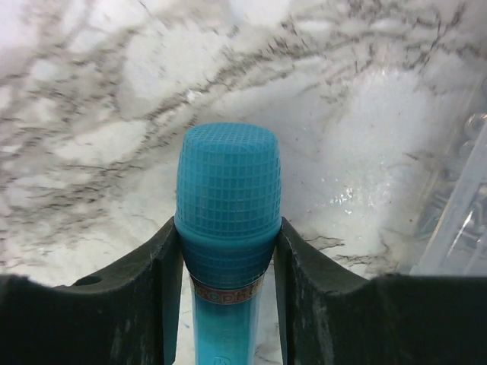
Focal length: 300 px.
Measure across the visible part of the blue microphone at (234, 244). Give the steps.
Actual size ≈ 3.6 cm
Edges: (182, 244), (274, 244)
Size in pixels = 274 - 182 = 92 px
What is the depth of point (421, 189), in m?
0.170
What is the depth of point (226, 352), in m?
0.136
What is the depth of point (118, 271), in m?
0.082
